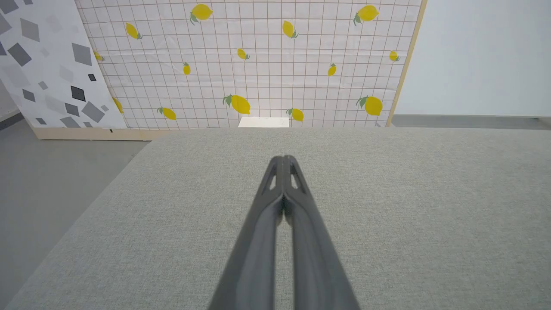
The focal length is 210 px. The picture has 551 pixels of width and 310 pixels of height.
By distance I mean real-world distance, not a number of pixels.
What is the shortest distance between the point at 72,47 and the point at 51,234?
685mm

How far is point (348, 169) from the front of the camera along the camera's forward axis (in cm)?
31.6

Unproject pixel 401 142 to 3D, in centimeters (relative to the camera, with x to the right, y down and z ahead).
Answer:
(22.9, -0.9, 37.9)

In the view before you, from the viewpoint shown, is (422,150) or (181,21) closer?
(422,150)

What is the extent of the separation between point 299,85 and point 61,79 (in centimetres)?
100.3

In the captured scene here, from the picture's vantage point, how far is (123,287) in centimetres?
19.3

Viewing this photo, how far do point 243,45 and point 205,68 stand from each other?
17.8 cm

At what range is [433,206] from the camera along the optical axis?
254 mm

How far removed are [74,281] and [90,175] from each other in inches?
33.30

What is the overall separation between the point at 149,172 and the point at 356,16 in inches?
30.81

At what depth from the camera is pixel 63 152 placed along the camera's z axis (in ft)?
3.174

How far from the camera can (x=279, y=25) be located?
73.7 cm

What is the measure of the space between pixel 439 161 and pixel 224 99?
2.536 feet

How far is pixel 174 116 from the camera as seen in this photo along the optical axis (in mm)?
948

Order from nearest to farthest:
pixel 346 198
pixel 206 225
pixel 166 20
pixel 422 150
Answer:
pixel 206 225
pixel 346 198
pixel 422 150
pixel 166 20

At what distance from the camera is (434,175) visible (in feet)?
0.984

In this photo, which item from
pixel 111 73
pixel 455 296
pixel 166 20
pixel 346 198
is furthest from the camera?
pixel 111 73

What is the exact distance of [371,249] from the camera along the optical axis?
0.213 metres

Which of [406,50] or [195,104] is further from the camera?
[195,104]

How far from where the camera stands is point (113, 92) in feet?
2.916

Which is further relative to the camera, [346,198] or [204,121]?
[204,121]

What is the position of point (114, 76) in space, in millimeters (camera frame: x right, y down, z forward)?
(-656, -290, 852)

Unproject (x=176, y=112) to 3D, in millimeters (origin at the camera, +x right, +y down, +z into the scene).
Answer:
(-432, -155, 938)
